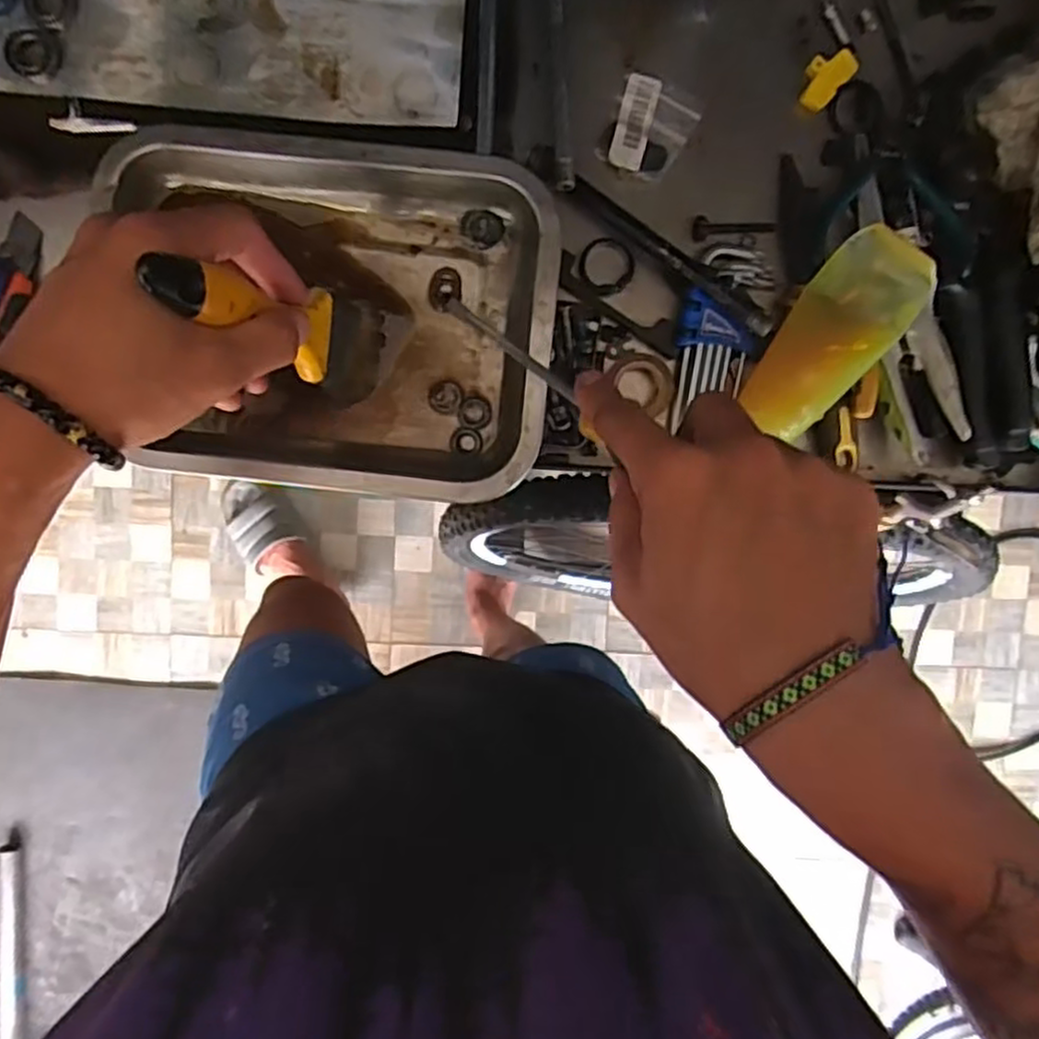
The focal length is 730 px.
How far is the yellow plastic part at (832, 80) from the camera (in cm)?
44.0
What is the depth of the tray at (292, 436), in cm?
42.2
